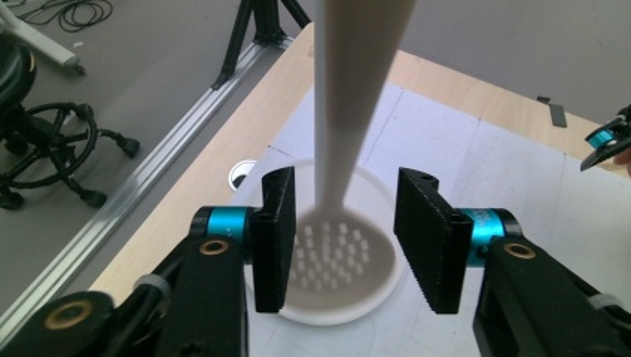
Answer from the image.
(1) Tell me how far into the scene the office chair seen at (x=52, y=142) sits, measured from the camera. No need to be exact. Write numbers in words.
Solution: Forty inches
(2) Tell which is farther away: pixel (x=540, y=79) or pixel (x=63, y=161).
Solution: Pixel (x=540, y=79)
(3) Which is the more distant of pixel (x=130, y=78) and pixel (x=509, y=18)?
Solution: Pixel (x=509, y=18)
